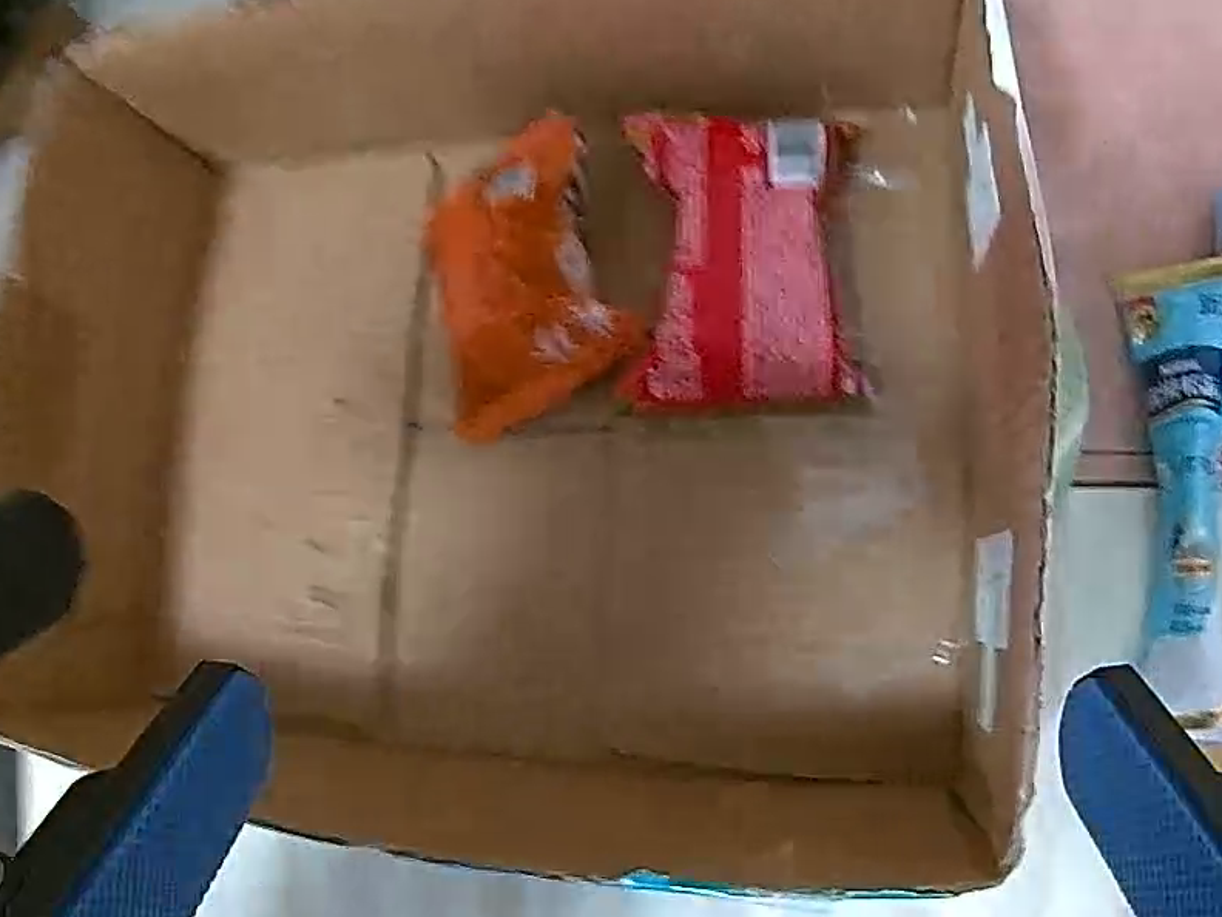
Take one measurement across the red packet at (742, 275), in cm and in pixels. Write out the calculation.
Physical size ≈ 9.0 cm
Edge pixels: (742, 121), (742, 408)
Size in pixels = 408 − 121 = 287 px
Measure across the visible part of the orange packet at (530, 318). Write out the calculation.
Physical size ≈ 8.4 cm
Edge pixels: (480, 168), (560, 408)
Size in pixels = √((560 − 480)² + (408 − 168)²) = 253 px
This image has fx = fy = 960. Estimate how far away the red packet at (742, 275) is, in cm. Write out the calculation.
Distance from the camera = focal length × physical size ÷ size in pixels = 960 × 9.0 ÷ 287 = 30.1 cm
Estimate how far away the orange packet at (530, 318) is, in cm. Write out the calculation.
Distance from the camera = focal length × physical size ÷ size in pixels = 960 × 8.4 ÷ 253 = 31.9 cm
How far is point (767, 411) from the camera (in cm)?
30.3
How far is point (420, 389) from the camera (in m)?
0.331
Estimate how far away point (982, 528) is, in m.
0.257
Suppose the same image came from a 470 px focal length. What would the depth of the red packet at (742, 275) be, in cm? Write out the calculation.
Distance from the camera = focal length × physical size ÷ size in pixels = 470 × 9.0 ÷ 287 = 14.7 cm
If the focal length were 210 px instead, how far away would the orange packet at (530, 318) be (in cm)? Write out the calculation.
Distance from the camera = focal length × physical size ÷ size in pixels = 210 × 8.4 ÷ 253 = 7.0 cm
